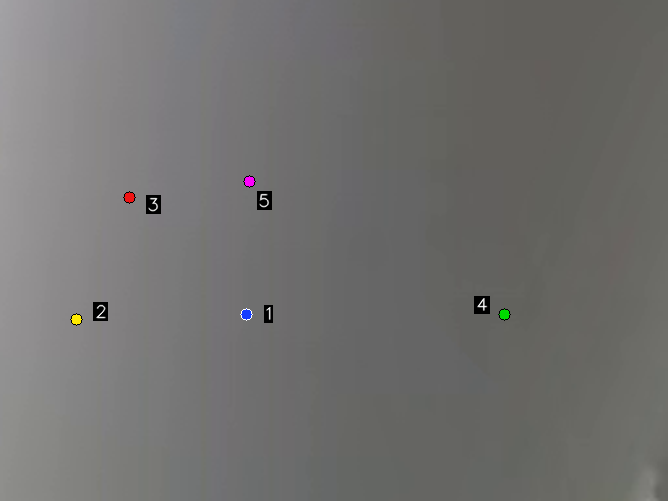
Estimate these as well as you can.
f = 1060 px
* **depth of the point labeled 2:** 6 cm
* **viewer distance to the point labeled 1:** 6 cm
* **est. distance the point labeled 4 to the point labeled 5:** 2 cm
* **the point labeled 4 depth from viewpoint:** 7 cm
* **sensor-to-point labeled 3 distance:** 6 cm
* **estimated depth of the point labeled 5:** 6 cm
